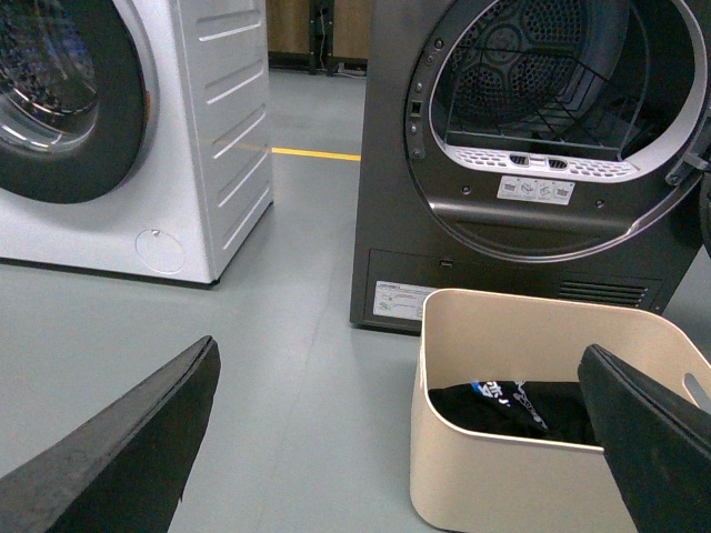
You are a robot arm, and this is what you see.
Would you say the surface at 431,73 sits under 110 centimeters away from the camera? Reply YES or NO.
YES
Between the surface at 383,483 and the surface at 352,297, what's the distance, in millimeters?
353 millimeters
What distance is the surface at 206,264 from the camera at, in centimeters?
94.0 centimeters
